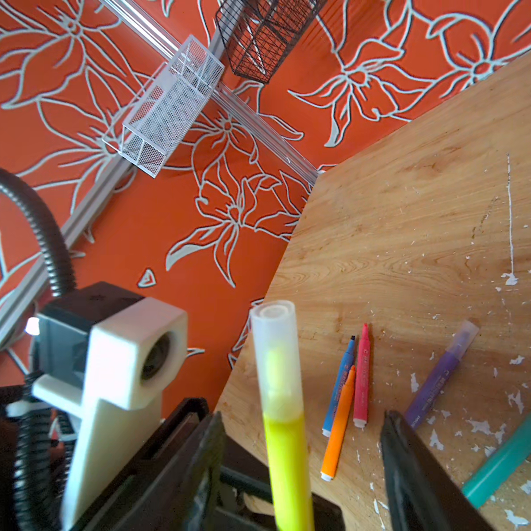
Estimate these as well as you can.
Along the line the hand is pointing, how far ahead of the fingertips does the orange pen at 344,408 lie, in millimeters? Still 187 mm.
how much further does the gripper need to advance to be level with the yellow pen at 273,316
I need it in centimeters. About 1.9 cm along the axis.
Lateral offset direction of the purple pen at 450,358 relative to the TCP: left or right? Easy: right.
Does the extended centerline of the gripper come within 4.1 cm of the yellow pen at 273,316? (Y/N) Y
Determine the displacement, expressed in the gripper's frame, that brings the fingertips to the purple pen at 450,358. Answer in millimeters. The gripper should go 148 mm right, 129 mm down and 157 mm forward.
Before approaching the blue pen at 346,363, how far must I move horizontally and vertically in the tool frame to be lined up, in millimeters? To center the blue pen at 346,363 on the tool axis, the gripper moves 62 mm right and 213 mm down.
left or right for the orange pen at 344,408 I'm going with right.
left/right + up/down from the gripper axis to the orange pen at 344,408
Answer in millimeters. To line the gripper up with the orange pen at 344,408 in its own frame, it should move 54 mm right and 234 mm down.
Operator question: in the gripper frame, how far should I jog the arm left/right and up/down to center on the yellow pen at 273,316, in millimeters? To center the yellow pen at 273,316 on the tool axis, the gripper moves 9 mm left and 26 mm up.
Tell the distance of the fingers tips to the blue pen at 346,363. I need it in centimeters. It measures 32.3 cm.
